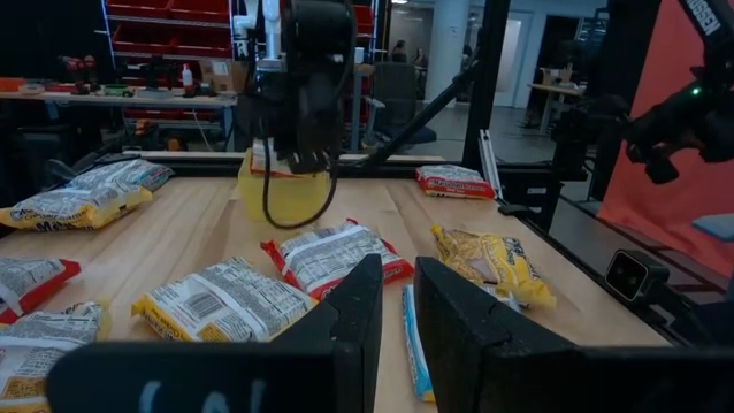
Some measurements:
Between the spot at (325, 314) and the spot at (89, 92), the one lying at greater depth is the spot at (89, 92).
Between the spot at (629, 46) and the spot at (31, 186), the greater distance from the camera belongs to the spot at (629, 46).
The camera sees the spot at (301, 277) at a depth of 1.2 ft.
